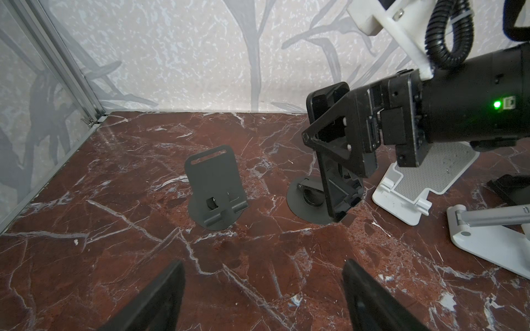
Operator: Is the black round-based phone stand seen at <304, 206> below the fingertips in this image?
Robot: Nope
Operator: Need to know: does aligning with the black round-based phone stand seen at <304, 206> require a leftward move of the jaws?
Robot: Nope
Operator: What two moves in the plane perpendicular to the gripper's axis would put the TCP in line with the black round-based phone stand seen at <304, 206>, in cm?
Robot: 6.1cm to the right, 9.2cm down
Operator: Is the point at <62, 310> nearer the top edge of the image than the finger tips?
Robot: Nope
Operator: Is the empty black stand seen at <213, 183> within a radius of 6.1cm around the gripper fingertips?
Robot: Nope
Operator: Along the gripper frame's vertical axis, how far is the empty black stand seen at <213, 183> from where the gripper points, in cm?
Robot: 3.1cm down
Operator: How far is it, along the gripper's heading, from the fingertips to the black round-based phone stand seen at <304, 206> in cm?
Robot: Around 16.2cm
